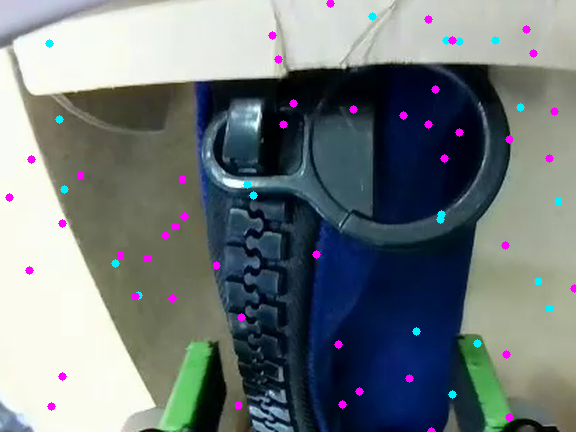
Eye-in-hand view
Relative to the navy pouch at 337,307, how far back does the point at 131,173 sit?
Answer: 3.8cm
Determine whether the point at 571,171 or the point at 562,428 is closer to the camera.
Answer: The point at 571,171
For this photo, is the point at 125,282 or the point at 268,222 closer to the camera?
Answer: The point at 268,222
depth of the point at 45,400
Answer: 23.9cm
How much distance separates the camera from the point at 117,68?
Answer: 10.0cm
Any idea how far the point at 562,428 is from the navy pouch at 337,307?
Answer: 18.8cm
